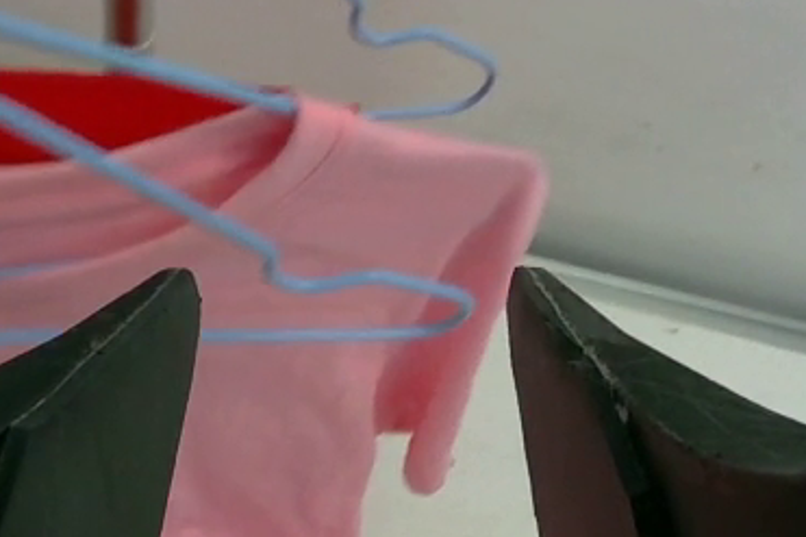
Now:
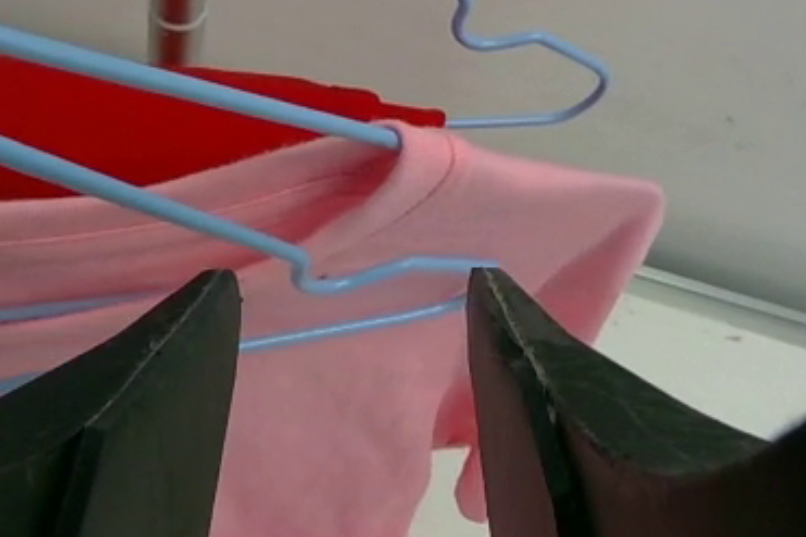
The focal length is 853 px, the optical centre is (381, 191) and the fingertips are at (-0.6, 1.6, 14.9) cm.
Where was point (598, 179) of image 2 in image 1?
[475, 148]
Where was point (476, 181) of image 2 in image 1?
[363, 146]
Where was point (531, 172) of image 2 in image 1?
[411, 140]
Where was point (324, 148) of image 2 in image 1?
[242, 120]
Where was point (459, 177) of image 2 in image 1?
[348, 141]
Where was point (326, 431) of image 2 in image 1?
[275, 408]
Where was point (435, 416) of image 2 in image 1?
[375, 390]
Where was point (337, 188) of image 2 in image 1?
[252, 155]
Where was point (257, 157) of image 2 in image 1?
[191, 128]
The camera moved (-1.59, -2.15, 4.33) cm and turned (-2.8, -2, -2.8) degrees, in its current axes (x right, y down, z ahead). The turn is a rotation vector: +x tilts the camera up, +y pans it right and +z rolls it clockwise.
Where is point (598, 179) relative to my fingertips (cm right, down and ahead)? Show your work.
In image 1: (475, 148)
Lens distortion: small
Corrected for the turn = (475, 148) rotated by (2.8, 2, 2.8) degrees = (509, 111)
Parallax in x = 509 − 598 = -89 px
Pixels from centre = 509 − 381 = 128 px
Depth = (focal length × move right − pixels from centre × move ahead) / parallax = (853 × (-1.59) − 128 × 4.33) / (-89) = (-1356.27 − 554.24) / (-89) = -1910.51 / (-89) = 21.5 cm
Right of the camera = (x − centre x) × depth / focal length = (598 − 381) × 21.5 / 853 = 5.5 cm
Down from the camera = (y − centre y) × depth / focal length = (179 − 191) × 21.5 / 853 = -0.3 cm
Offset = (right, down, depth) − fingertips = (5.5, -0.3, 21.5) − (-0.6, 1.6, 14.9) = (6.1, -1.9, 6.6) cm
Is that point where the fingertips would close? no
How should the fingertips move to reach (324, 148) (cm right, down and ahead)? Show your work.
In image 1: (242, 120)
Lens distortion: small
Corrected for the turn = (242, 120) rotated by (2.8, 2, 2.8) degrees = (276, 72)
Parallax in y = 72 − 148 = -76 px
Pixels from centre = 72 − 191 = -119 px
Depth = (focal length × move down − pixels from centre × move ahead) / parallax = (853 × (-2.15) − (-119) × 4.33) / (-76) = (-1833.95 − (-515.27)) / (-76) = -1318.68 / (-76) = 17.4 cm
Right of the camera = (x − centre x) × depth / focal length = (324 − 381) × 17.4 / 853 = -1.2 cm
Down from the camera = (y − centre y) × depth / focal length = (148 − 191) × 17.4 / 853 = -0.9 cm
Offset = (right, down, depth) − fingertips = (-1.2, -0.9, 17.4) − (-0.6, 1.6, 14.9) = (-0.6, -2.5, 2.5) cm
Is that point where the fingertips would close? no
